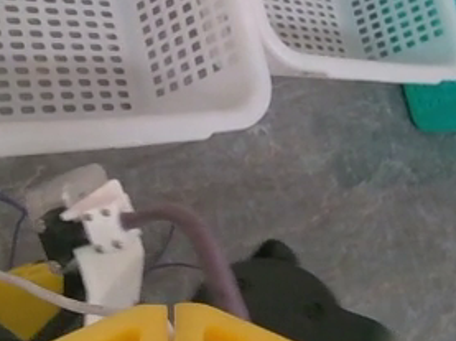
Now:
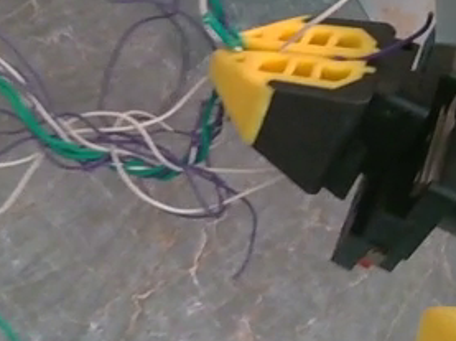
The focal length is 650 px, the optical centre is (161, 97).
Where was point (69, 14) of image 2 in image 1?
[270, 114]
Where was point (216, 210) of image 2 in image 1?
hidden
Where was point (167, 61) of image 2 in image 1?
[332, 176]
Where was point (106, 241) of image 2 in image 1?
hidden
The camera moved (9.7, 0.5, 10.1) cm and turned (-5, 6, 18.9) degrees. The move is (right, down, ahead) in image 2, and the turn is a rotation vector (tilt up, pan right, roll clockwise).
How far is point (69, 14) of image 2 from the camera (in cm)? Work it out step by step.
Match in image 1: (270, 114)
Lens distortion: small
Corrected for the turn = (270, 114) rotated by (5, -6, -18.9) degrees = (193, 33)
Parallax in x = 193 − 69 = 124 px
Pixels from centre = 193 − 161 = 32 px
Depth = (focal length × move right − pixels from centre × move ahead) ÷ parallax = (650 × 9.7 − 32 × 10.1) ÷ 124 = (6305 − 323.2) ÷ 124 = 5981.8 ÷ 124 = 48.2 cm
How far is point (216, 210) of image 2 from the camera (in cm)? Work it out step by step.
Match in image 1: hidden, so can't triangulate
Depth by eye ≈ 46.7 cm
